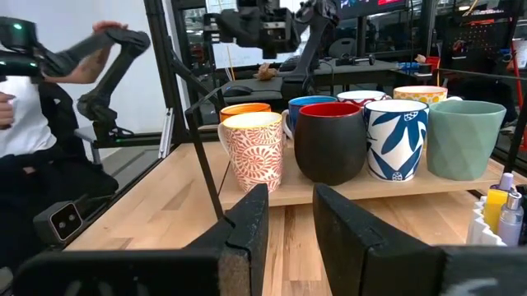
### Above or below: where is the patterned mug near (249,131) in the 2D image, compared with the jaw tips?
The patterned mug near (249,131) appears above the jaw tips in the 2D image.

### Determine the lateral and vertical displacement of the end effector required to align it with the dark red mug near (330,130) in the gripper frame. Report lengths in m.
Move the gripper 0.069 m right and 0.043 m down.

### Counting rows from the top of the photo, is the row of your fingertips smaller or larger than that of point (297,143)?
The row number is larger for the fingertips.

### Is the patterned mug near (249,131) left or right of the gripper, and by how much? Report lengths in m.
Maybe 0.034 m left.

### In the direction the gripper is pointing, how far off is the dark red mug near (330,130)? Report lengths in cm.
Estimated 23.6 cm.

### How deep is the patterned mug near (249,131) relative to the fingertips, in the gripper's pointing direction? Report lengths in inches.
About 9.0 in along the axis.

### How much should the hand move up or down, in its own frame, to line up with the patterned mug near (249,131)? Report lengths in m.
Go 0.042 m down.

